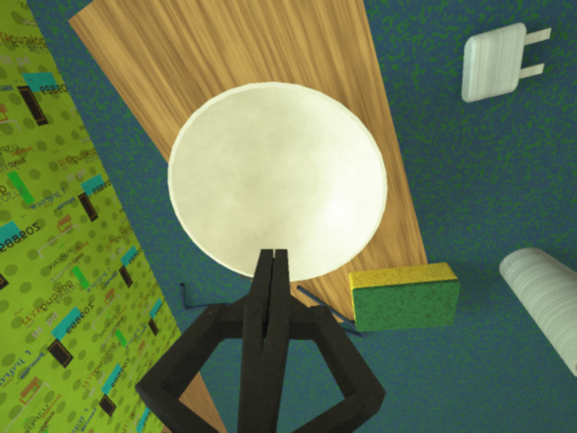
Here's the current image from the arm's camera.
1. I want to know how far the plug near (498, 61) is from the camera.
~0.187 metres.
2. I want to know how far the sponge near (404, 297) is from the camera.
~0.288 metres.
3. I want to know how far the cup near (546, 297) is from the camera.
~0.237 metres.
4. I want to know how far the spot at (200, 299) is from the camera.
~0.364 metres.
